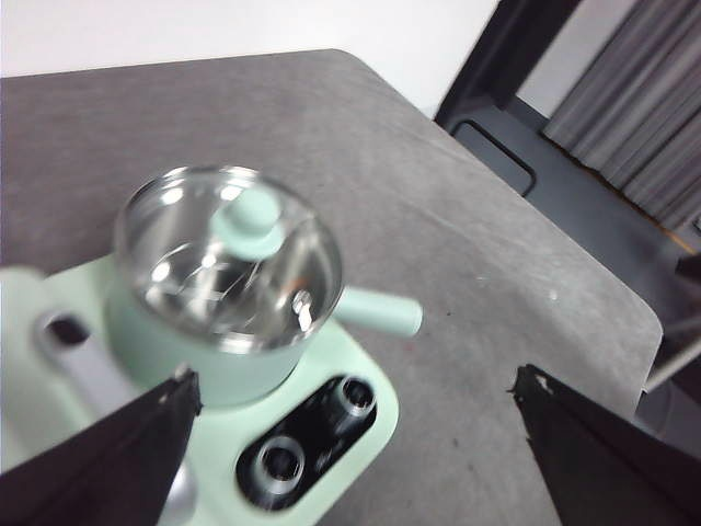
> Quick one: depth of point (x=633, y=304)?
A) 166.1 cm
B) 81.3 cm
B
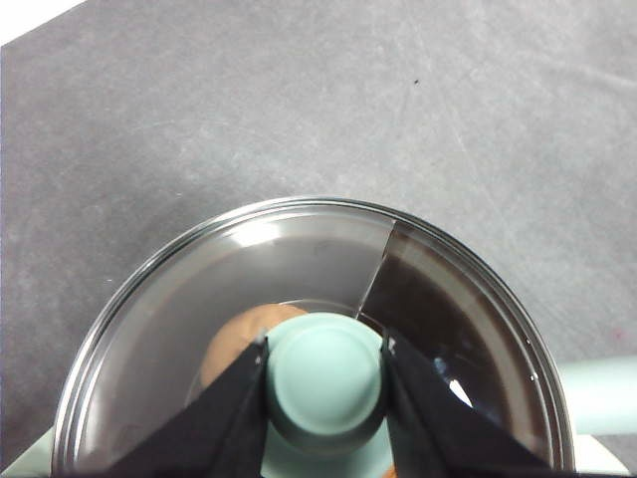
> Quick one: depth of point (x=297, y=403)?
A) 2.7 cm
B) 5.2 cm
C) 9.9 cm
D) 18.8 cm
C
